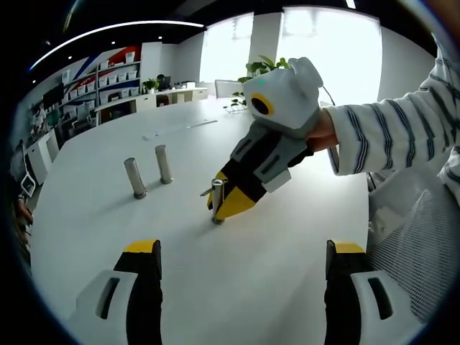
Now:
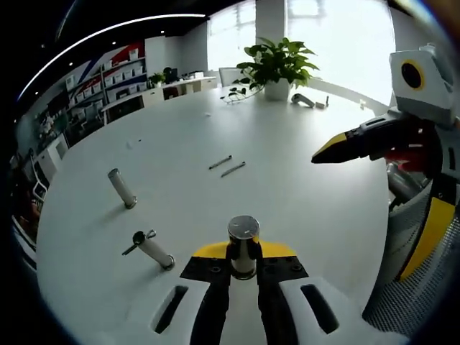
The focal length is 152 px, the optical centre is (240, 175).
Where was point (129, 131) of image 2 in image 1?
[140, 127]
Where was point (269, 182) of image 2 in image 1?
hidden
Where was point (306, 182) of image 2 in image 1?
[305, 169]
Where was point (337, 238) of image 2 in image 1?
[333, 202]
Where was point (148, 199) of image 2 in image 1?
[183, 176]
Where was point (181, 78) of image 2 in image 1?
[173, 87]
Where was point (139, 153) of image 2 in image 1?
[159, 144]
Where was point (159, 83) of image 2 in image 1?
[153, 89]
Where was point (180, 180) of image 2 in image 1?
[210, 164]
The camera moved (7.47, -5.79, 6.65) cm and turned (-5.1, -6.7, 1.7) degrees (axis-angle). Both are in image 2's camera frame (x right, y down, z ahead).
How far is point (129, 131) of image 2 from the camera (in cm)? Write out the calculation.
In image 1: (140, 127)
Lens distortion: too large to triangulate
Estimated depth ≈ 45.3 cm
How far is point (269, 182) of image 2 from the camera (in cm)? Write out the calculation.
In image 1: hidden, so can't triangulate
Estimated depth ≈ 24.0 cm
